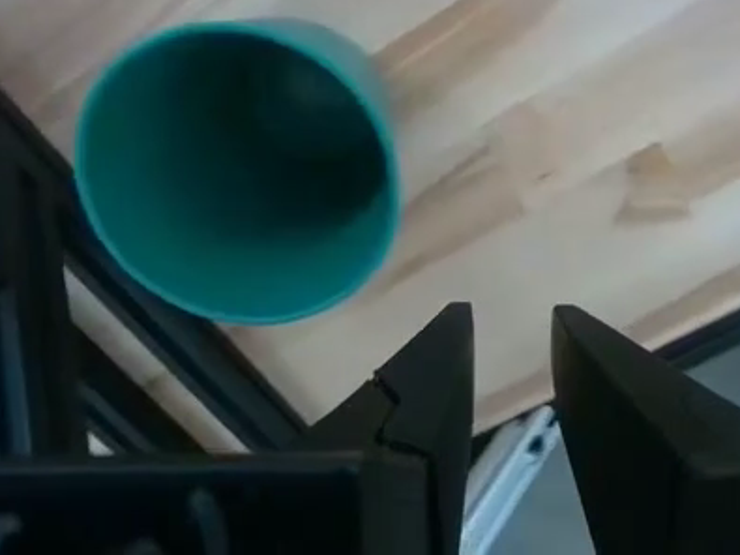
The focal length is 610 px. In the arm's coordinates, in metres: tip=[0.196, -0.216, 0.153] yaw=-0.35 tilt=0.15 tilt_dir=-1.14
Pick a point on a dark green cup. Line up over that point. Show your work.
Dark green cup: at (238, 173)
Going straight down, the gripper lands at: (444, 103)
Error right in the picture ≈ -0.077 m
Error up in the picture ≈ -0.014 m
Picture right, in the arm's axes = (cos(yaw), sin(yaw)) = (cos(-0.35), sin(-0.35)) = (0.939, -0.343)
Picture up, in the arm's axes = (-sin(yaw), cos(yaw)) = (0.343, 0.939)
Move = error right × picture right + error up × picture up = -0.077 × (0.939, -0.343) + (-0.014) × (0.343, 0.939) = (-0.077, 0.013) m
New position = tip + move = (0.196, -0.216) + (-0.077, 0.013) = (0.119, -0.203) m
Distance to move = √((-0.077)² + 0.013²) = 0.078 m
Lined up to begin with (within 0.02 m)? 0.078 ≥ 0.02, so no
